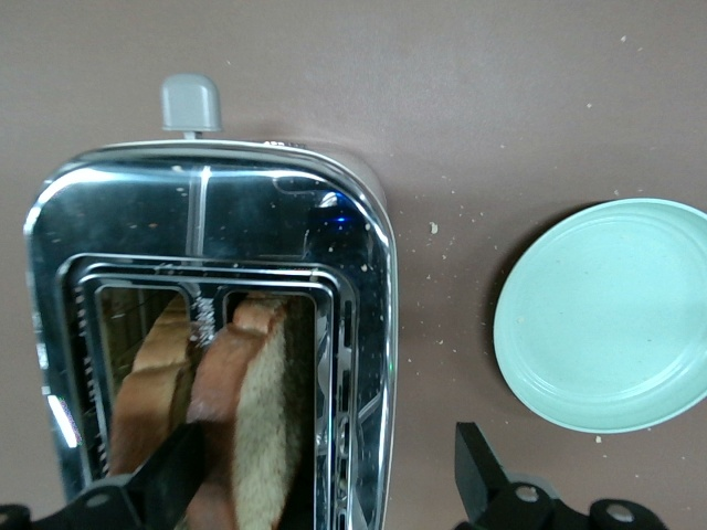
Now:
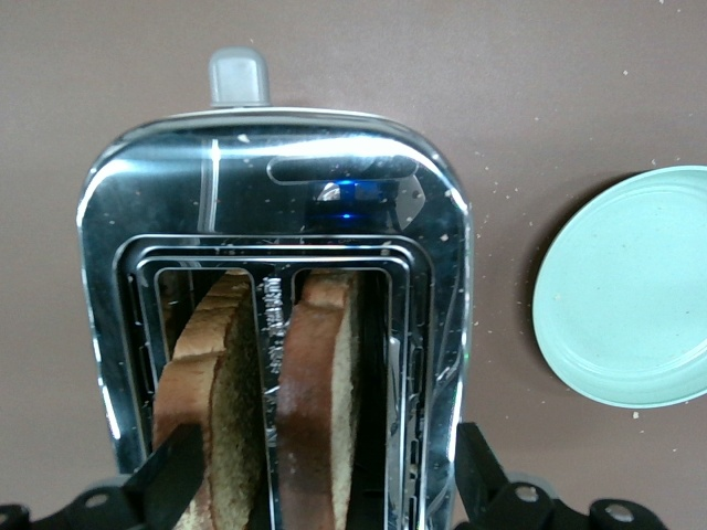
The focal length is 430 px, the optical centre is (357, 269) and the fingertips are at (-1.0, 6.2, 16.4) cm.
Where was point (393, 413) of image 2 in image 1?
[320, 432]
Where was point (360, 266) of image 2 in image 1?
[286, 291]
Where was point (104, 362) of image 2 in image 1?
[50, 370]
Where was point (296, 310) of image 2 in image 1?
[221, 333]
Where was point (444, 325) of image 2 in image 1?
[365, 349]
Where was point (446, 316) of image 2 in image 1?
[367, 341]
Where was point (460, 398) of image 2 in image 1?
[385, 418]
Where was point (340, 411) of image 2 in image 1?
[257, 433]
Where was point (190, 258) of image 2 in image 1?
[130, 277]
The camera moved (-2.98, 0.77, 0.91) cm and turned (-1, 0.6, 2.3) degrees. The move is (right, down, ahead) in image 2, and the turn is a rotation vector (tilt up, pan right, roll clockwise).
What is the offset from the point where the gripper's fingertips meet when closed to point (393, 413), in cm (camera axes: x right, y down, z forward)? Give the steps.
Same point in image 1: (320, 432)
Lens distortion: small
Without the rotation = (320, 432) rotated by (1, -0.6, -2.3) degrees = (322, 425)
Disparity in x = 322 - 393 = -71 px
Pixels from centre = 322 - 357 = -35 px
Depth = (focal length × move right - pixels from centre × move ahead) / disparity = (430 × (-2.98) - (-35) × 0.91) / (-71) = (-1281.4 - (-31.85)) / (-71) = -1249.55 / (-71) = 17.6 cm
Right of the camera = (x - centre x) × depth / focal length = (393 - 357) × 17.6 / 430 = 1.5 cm
Down from the camera = (y - centre y) × depth / focal length = (413 - 269) × 17.6 / 430 = 5.9 cm
From the fingertips = (right, down, depth) - fingertips = (1.5, 5.9, 17.6) - (-1.0, 6.2, 16.4) = (2.5, -0.3, 1.2) cm
Would closing now pinch that exact spot? maybe
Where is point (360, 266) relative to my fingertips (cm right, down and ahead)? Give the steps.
Same point in image 1: (286, 291)
Lens distortion: small
Without the rotation = (286, 291) rotated by (1, -0.6, -2.3) degrees = (282, 286)
Disparity in x = 282 - 360 = -78 px
Pixels from centre = 282 - 357 = -75 px
Depth = (focal length × move right - pixels from centre × move ahead) / disparity = (430 × (-2.98) - (-75) × 0.91) / (-78) = (-1281.4 - (-68.25)) / (-78) = -1213.15 / (-78) = 15.6 cm
Right of the camera = (x - centre x) × depth / focal length = (360 - 357) × 15.6 / 430 = 0.1 cm
Down from the camera = (y - centre y) × depth / focal length = (266 - 269) × 15.6 / 430 = -0.1 cm
From the fingertips = (right, down, depth) - fingertips = (0.1, -0.1, 15.6) - (-1.0, 6.2, 16.4) = (1.1, -6.3, -0.8) cm
Would closing now pinch that exact spot? no
